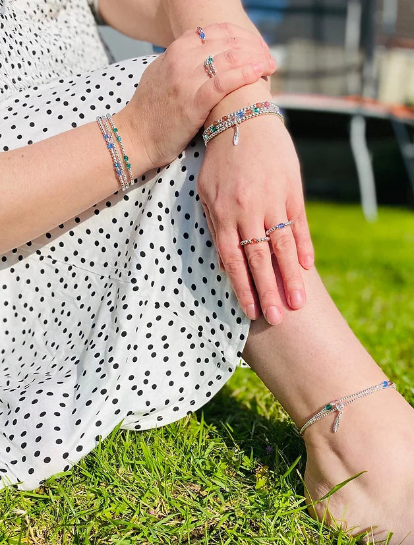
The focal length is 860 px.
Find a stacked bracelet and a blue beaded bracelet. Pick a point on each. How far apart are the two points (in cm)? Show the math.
Stacked bracelet: pixel (240, 119), depth ~ 65.5 cm
Blue beaded bracelet: pixel (113, 151), depth ~ 66.4 cm
Difference in the image plane ~ 10.1 cm
Depth difference = 66.4 - 65.5 = 0.9 cm
Distance = sqrt(difference in the image plane**2 + depth difference**2) = sqrt(10.1**2 + 0.9**2) = 10.1 cm
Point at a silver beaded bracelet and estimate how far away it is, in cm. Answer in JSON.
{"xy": [341, 404], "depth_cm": 63.3}
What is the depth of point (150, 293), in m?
0.682
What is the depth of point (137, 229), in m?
0.690
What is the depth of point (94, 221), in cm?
71.2
